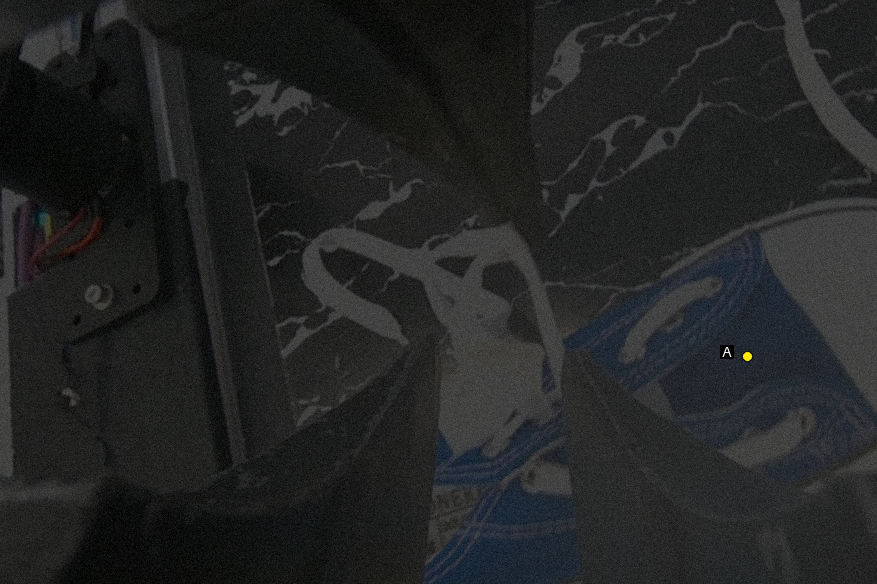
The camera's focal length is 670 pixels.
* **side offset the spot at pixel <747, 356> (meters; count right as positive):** +0.08
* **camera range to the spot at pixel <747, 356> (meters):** 0.20
